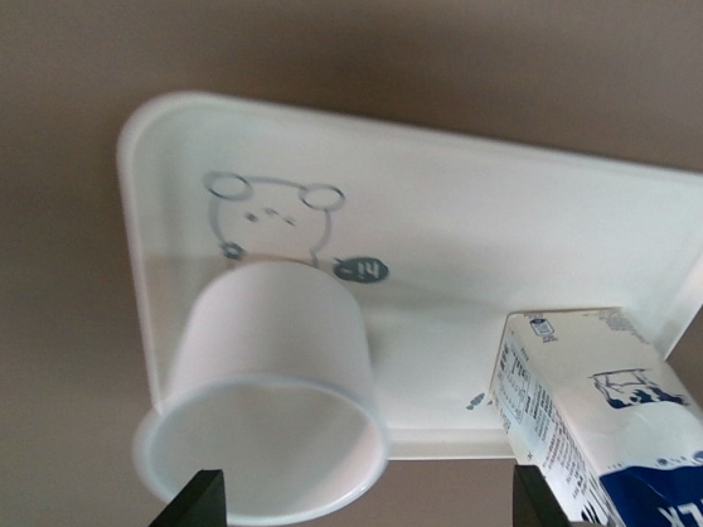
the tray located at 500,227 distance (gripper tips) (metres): 0.143
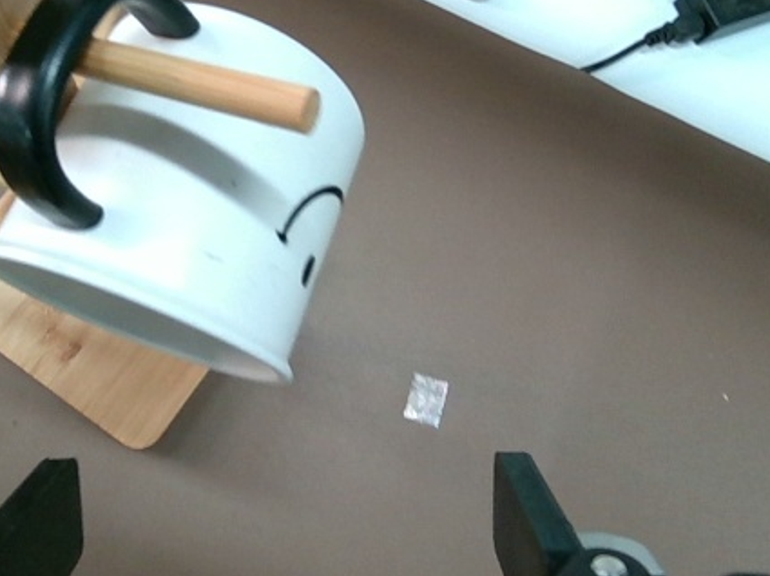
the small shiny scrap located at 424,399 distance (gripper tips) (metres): 0.304
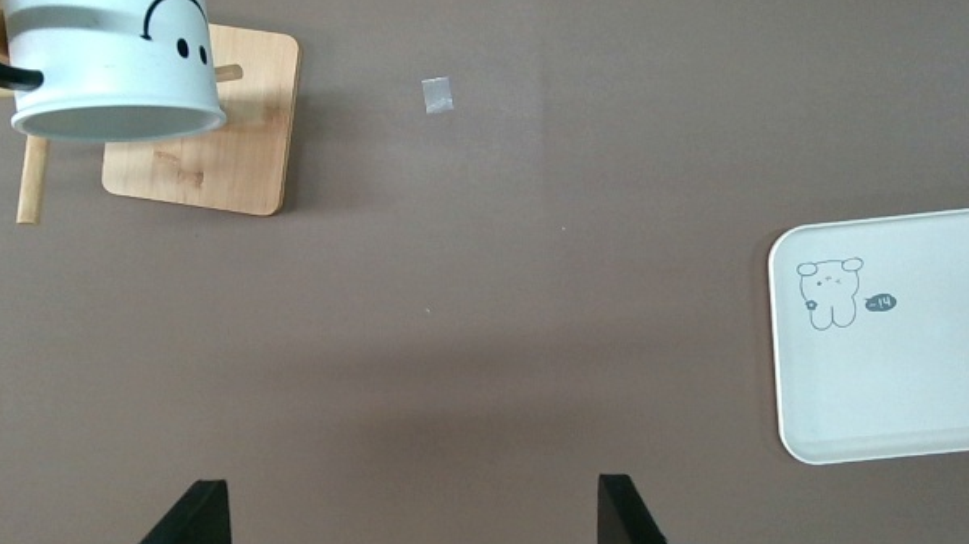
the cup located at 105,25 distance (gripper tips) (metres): 0.241
